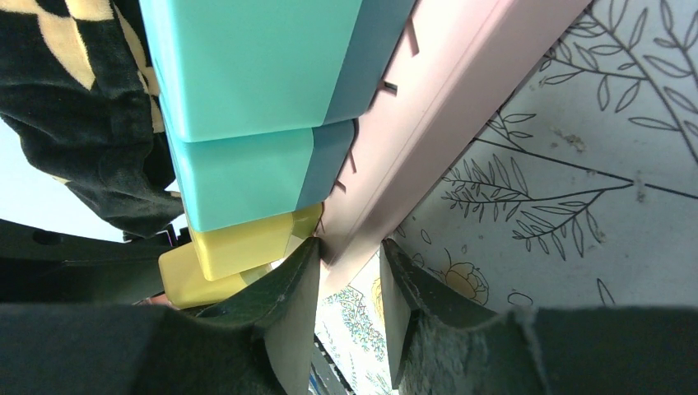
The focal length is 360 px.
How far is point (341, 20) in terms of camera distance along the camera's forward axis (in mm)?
64

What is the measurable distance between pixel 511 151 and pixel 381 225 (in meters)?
0.052

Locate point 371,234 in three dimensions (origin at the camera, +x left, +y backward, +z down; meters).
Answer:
(-0.007, -0.132, 0.012)

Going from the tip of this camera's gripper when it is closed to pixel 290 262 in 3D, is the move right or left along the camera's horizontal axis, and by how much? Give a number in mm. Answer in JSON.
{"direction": "left", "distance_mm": 18}

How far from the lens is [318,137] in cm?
9.3

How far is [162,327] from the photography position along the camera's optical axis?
33mm

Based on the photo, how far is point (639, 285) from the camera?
0.074m

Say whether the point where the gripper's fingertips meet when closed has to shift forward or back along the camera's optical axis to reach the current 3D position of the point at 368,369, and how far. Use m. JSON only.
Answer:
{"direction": "forward", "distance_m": 0.065}

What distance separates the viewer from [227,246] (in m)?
0.120

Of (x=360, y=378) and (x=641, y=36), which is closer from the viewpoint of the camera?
(x=641, y=36)

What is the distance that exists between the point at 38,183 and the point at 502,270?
2.526 feet

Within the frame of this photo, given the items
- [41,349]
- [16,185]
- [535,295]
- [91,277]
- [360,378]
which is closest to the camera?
[41,349]

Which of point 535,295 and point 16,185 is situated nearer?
point 535,295

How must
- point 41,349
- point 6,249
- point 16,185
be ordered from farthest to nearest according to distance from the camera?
1. point 16,185
2. point 6,249
3. point 41,349

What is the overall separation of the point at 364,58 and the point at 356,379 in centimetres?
21.9

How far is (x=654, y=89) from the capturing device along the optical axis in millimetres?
63

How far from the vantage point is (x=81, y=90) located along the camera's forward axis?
34.2 centimetres

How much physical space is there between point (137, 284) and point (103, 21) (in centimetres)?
27.0

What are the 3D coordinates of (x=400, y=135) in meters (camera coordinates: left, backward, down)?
(-0.012, -0.086, -0.016)

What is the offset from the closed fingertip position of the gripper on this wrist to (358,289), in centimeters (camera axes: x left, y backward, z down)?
(-0.4, -4.7, 3.0)

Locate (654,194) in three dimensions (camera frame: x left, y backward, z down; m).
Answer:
(-0.058, -0.067, -0.001)

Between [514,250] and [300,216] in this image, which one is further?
[300,216]

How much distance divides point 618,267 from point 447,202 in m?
0.051

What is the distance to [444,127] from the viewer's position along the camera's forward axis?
0.275 ft

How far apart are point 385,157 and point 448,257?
50 mm

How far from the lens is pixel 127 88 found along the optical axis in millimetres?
342

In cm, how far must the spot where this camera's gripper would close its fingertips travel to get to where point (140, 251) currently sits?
10.1
